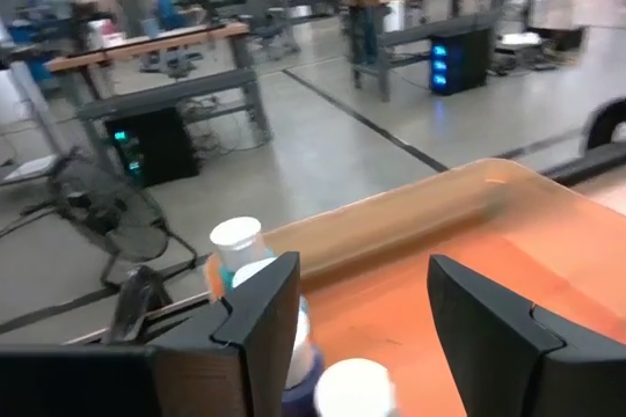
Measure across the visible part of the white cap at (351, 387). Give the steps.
True span ≈ 2.6 cm
Opposite edges: (317, 387), (393, 387)
Span in pixels = 393 − 317 = 76 px
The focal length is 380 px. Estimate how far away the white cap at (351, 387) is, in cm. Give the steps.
Distance = focal length × true span ÷ span in pixels = 380 × 2.6 ÷ 76 = 13.0 cm
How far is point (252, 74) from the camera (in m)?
2.75
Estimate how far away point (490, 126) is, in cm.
261.7
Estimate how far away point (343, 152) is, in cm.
259.9
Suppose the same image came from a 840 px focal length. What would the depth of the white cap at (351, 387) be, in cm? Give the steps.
Distance = focal length × true span ÷ span in pixels = 840 × 2.6 ÷ 76 = 28.7 cm
